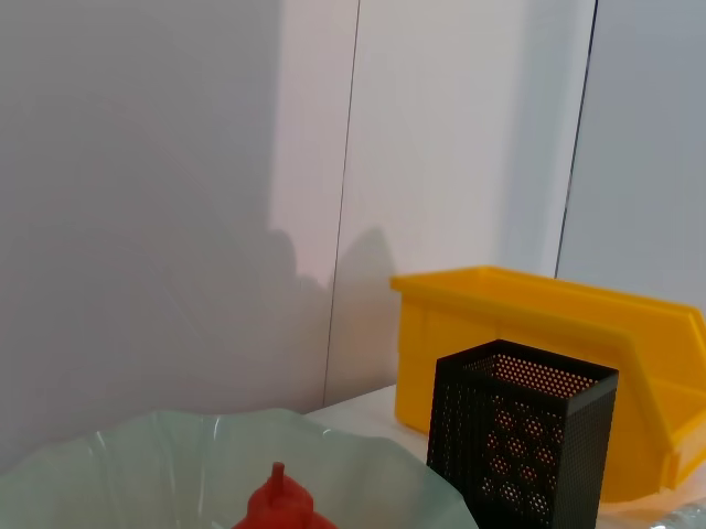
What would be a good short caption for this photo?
Containers beside a pale wall
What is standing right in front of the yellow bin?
A black mesh holder is standing in front of the yellow bin.
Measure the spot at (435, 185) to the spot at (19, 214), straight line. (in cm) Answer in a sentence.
The Euclidean distance from the spot at (435, 185) to the spot at (19, 214) measures 38.5 cm.
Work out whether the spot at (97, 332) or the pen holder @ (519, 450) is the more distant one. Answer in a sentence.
Of the spot at (97, 332) and the pen holder @ (519, 450), the one sitting further away is the spot at (97, 332).
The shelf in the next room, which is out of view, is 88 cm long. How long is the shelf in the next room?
The shelf in the next room is 88 cm long.
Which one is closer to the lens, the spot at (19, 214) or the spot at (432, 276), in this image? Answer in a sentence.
Of the spot at (432, 276) and the spot at (19, 214), the one nearer the lens is the spot at (19, 214).
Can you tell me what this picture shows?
It shows a pale green wavy-edged bowl with a red object by it, a black mesh holder and a yellow plastic bin on a white surface against light panels.
